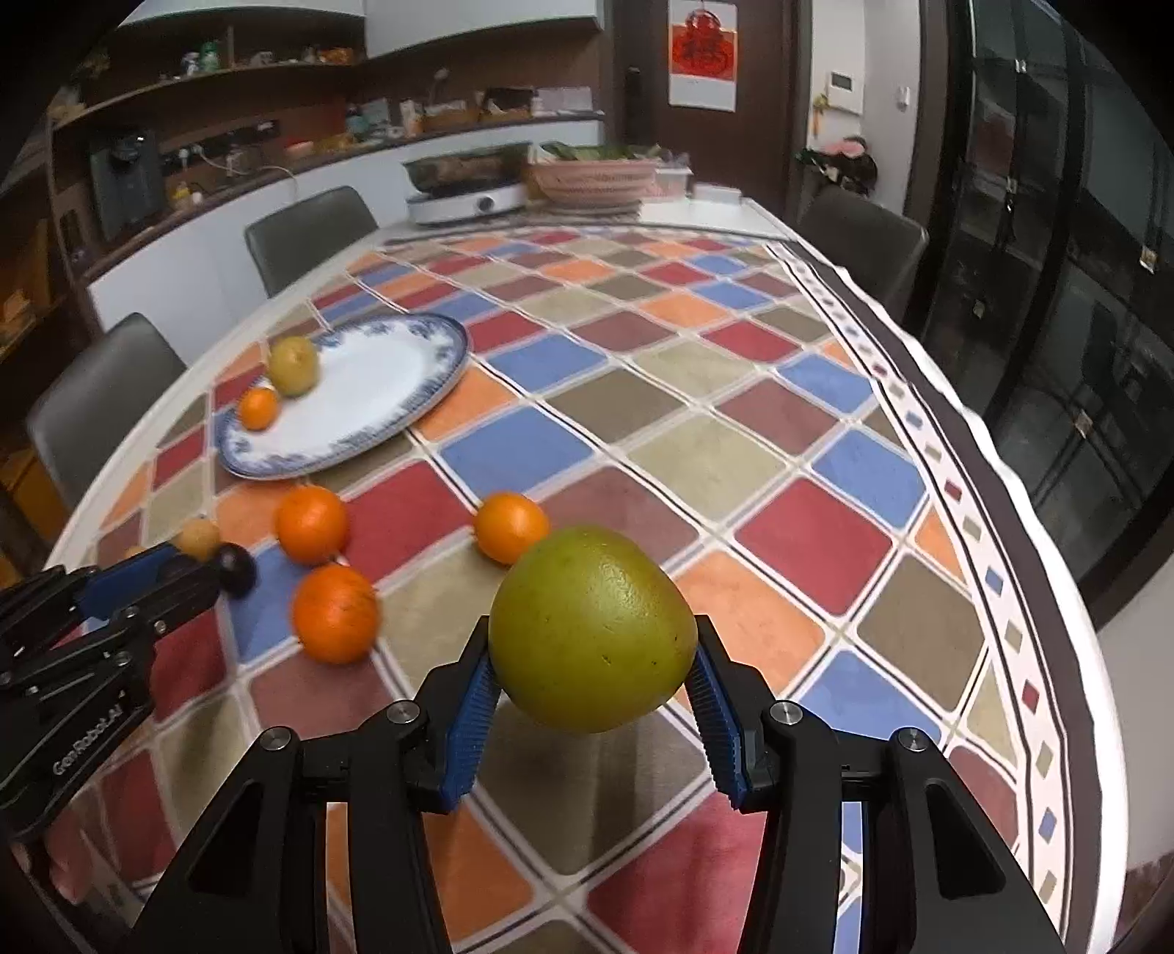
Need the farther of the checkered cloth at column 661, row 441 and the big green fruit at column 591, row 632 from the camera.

checkered cloth

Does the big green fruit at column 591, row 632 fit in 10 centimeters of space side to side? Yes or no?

Yes.

